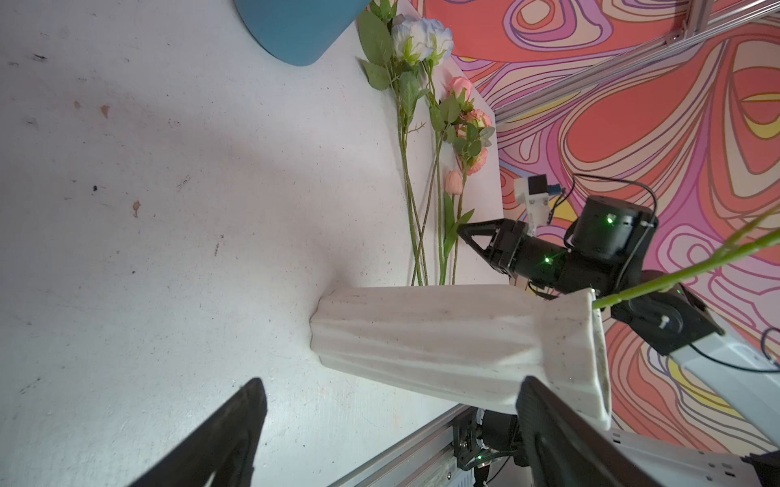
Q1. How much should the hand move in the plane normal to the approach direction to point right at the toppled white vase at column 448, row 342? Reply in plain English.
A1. You'd move 0.037 metres right and 0.048 metres down.

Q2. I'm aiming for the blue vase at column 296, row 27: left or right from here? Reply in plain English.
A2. Left!

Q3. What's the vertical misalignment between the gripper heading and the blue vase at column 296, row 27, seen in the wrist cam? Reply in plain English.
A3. Approximately 0.138 metres up.

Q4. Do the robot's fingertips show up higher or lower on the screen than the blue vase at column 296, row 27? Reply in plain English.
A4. In the picture, the robot's fingertips appear lower than the blue vase at column 296, row 27.

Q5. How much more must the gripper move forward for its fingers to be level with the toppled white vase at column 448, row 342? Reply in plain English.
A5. 0.068 metres along the approach axis.

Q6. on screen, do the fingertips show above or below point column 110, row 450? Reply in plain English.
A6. In the shot, the fingertips are above point column 110, row 450.

